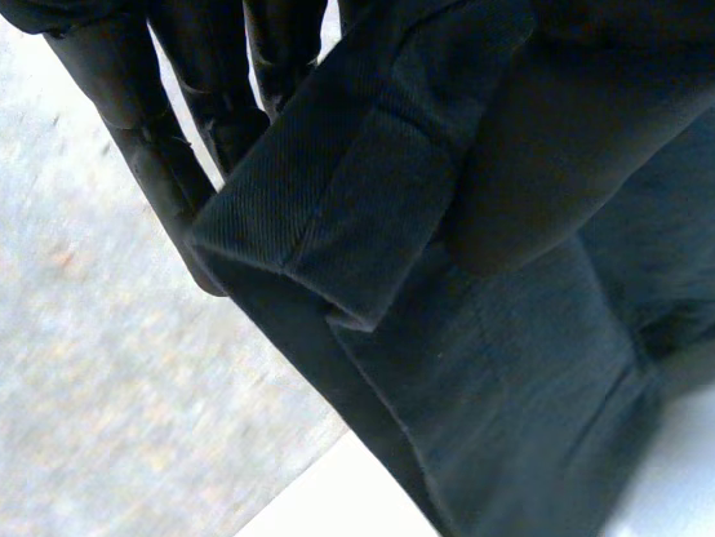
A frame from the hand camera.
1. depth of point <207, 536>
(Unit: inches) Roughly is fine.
26 inches
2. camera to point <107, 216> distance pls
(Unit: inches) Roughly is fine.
24 inches
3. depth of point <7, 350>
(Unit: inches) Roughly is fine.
22 inches
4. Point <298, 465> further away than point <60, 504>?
yes
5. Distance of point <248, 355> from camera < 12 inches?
no
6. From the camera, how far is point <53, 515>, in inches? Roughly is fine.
23 inches
